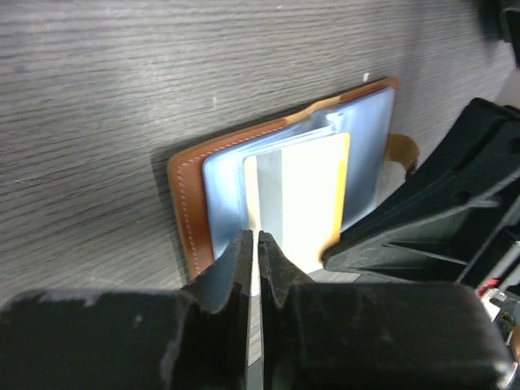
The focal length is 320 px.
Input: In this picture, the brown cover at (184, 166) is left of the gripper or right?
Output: Going by the photo, left.
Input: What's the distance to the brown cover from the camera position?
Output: Somewhere near 0.119 metres.
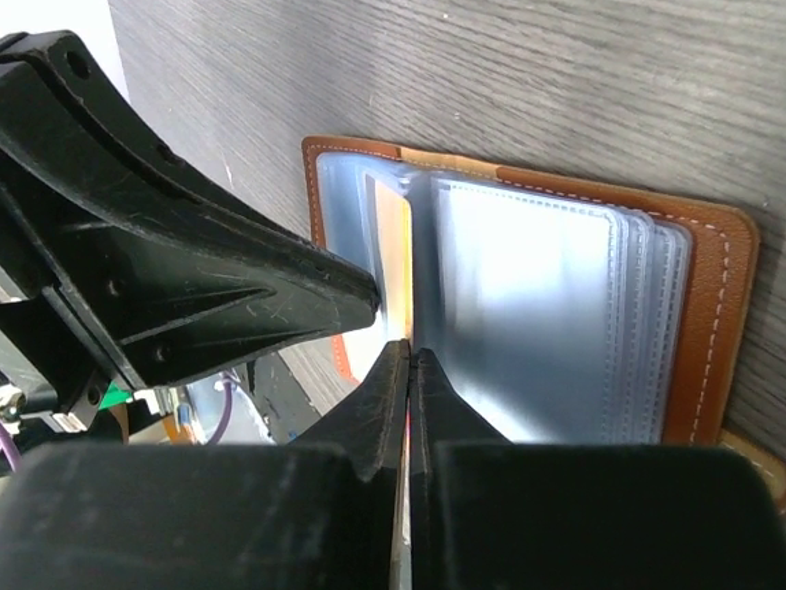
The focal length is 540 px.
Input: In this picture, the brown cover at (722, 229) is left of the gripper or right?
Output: Going by the photo, right.
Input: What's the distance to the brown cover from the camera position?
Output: Somewhere near 0.087 metres.
